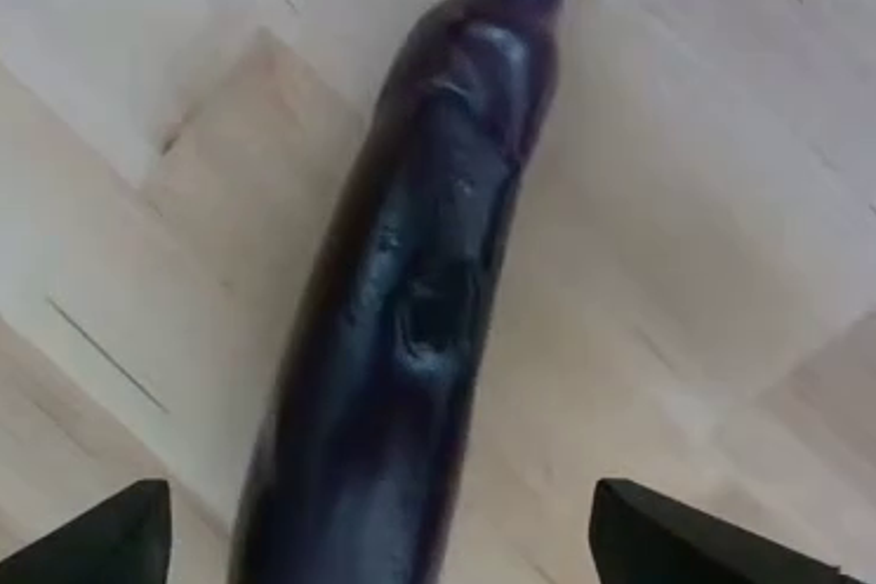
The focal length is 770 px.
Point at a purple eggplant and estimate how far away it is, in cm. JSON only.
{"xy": [389, 396], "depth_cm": 13.3}
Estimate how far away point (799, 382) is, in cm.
15.0
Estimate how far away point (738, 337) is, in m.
0.15
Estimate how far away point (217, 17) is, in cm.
15.1
